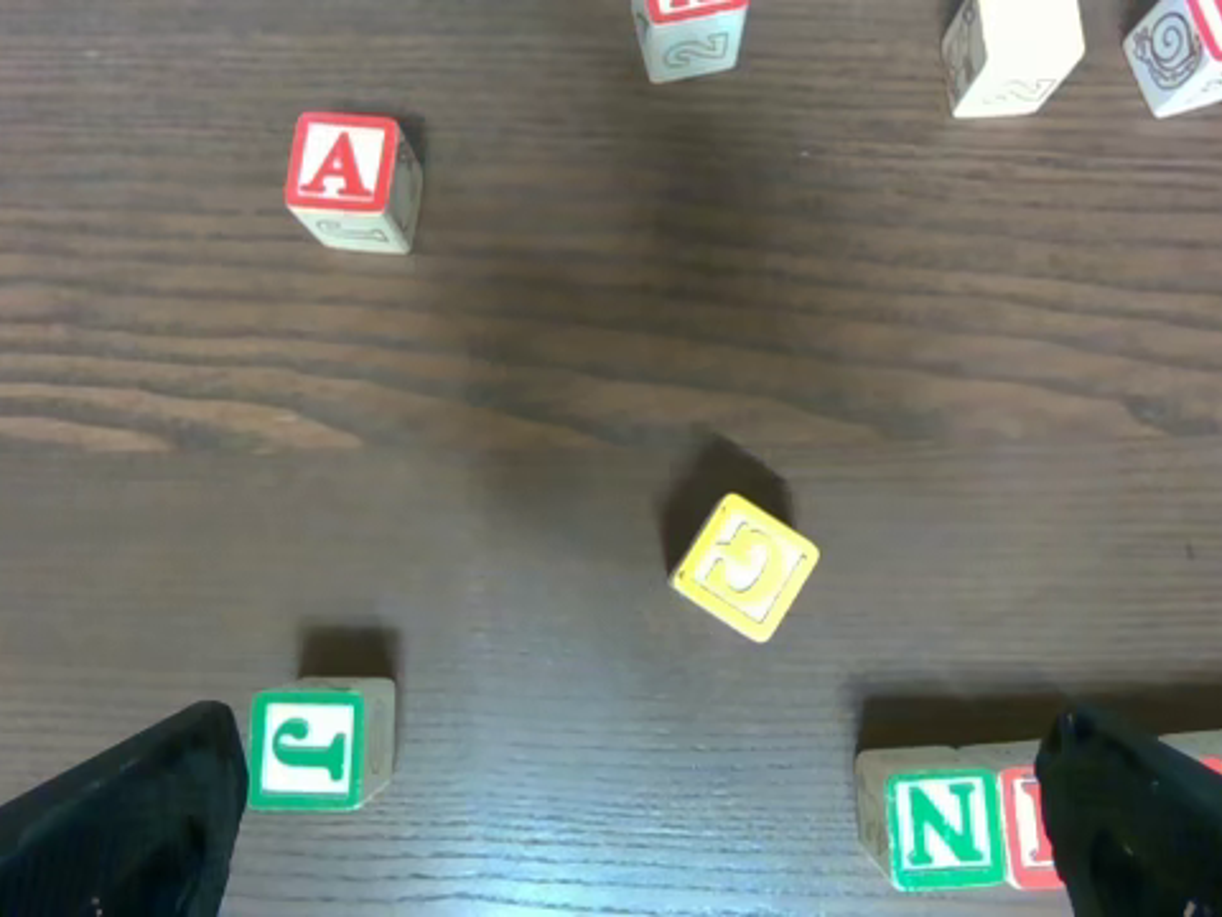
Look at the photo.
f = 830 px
Is the yellow cube located at column 744, row 569 over 7 centimetres across? Reply YES or NO.
NO
Looking at the picture, would you say the pale block located at column 1017, row 47 is left or right of the yellow cube located at column 744, row 569?
right
When the yellow cube located at column 744, row 569 is moved to the pale block located at column 1017, row 47, is the motion up or down in the image?
up
